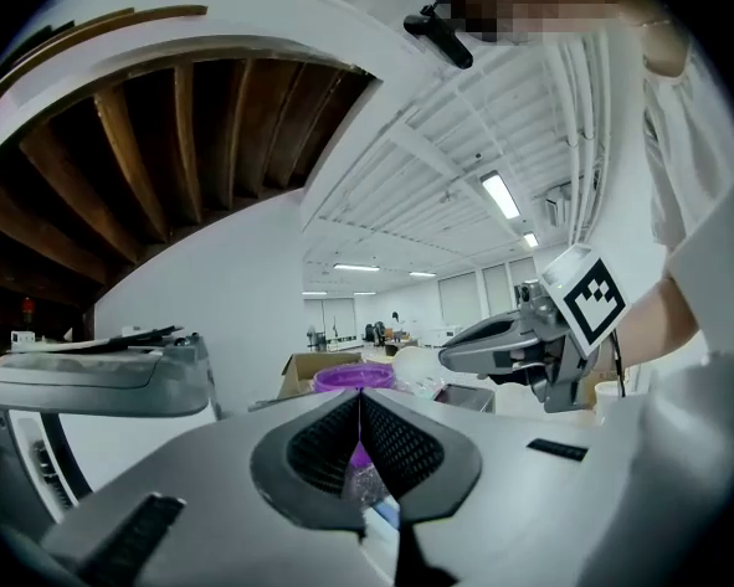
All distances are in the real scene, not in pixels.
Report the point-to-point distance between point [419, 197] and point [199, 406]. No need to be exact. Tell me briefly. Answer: The distance from point [419, 197] to point [199, 406] is 2.8m.
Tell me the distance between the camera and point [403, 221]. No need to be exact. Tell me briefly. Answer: The distance from the camera to point [403, 221] is 3.0m.
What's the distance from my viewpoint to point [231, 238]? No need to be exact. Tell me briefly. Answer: The camera is separated from point [231, 238] by 1.3m.
